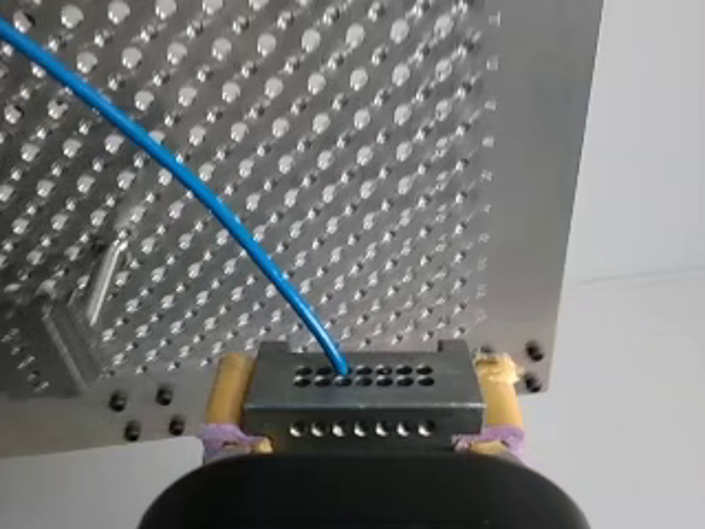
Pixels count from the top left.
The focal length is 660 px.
Check whether the camera can see a perforated plate. Answer: yep
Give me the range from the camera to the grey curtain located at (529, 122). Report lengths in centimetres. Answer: not visible
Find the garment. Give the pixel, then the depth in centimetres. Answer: not in the image
